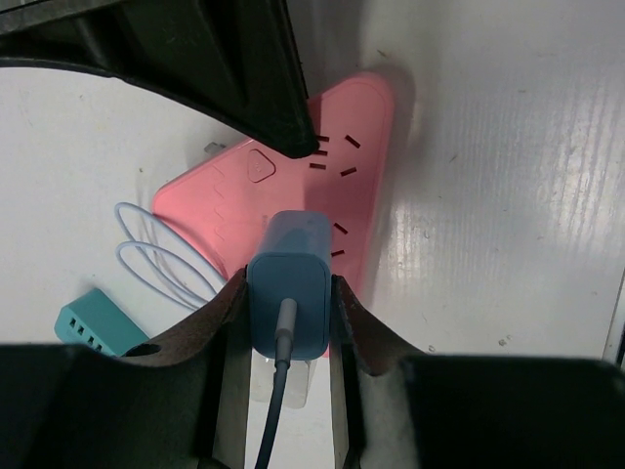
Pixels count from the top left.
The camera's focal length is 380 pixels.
I need to know which of point column 343, row 227 and point column 95, row 325 is farther from the camera.
(A) point column 343, row 227
(B) point column 95, row 325
Answer: (B)
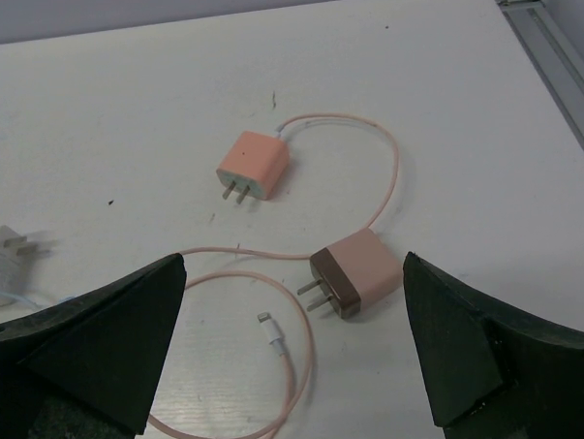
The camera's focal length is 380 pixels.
I need to know which of point column 163, row 181 and point column 367, row 435 is farther from the camera.
(A) point column 163, row 181
(B) point column 367, row 435
Answer: (A)
